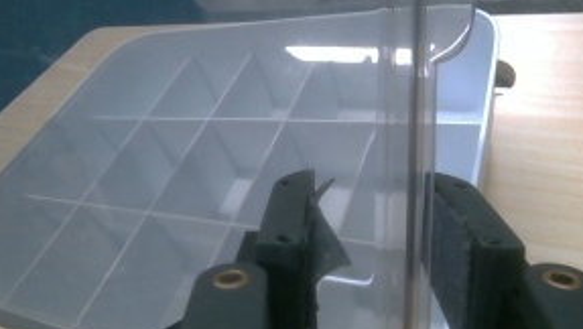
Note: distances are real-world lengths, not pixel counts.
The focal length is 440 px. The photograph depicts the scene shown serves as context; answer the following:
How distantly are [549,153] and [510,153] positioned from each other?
23 mm

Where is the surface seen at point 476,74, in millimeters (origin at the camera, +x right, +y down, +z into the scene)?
(118, -58, 274)

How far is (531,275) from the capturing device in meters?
0.067

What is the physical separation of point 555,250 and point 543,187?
4.3 centimetres

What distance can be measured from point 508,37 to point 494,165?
0.133 m

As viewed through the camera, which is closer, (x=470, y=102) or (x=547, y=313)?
(x=547, y=313)

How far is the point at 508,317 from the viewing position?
0.070 metres

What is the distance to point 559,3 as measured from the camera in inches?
47.29

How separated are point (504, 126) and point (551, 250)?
0.317ft

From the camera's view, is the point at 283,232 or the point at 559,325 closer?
the point at 559,325

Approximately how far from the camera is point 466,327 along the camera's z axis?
0.074m

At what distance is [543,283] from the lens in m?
0.064

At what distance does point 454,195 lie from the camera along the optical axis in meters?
0.091

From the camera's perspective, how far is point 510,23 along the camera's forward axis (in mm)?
357

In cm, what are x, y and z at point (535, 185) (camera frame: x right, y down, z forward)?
(14.9, 1.3, 25.8)

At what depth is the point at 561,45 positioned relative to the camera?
322 mm

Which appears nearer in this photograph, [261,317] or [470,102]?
[261,317]

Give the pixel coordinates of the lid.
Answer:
[417, 86]
